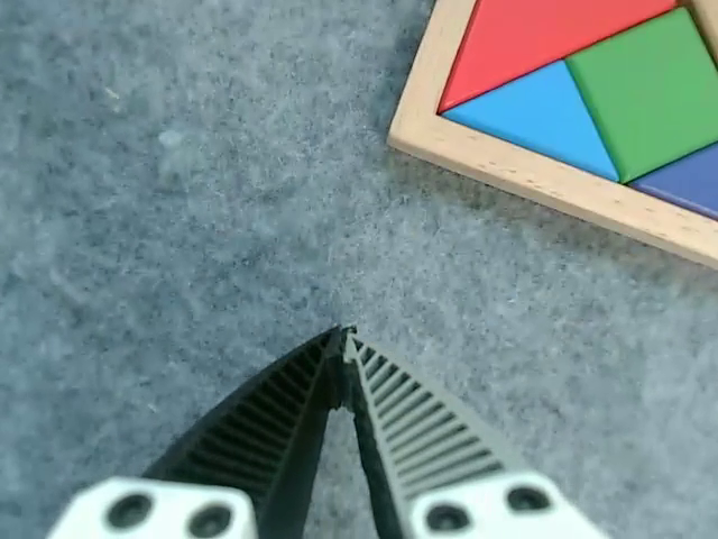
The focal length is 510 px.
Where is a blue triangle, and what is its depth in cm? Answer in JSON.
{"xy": [536, 111], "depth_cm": 12.8}
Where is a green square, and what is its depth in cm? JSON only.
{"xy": [646, 81], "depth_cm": 12.9}
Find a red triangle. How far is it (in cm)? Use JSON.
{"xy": [514, 38], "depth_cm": 12.8}
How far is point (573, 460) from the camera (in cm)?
13.2
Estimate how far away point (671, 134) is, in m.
0.129
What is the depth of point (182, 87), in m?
0.133
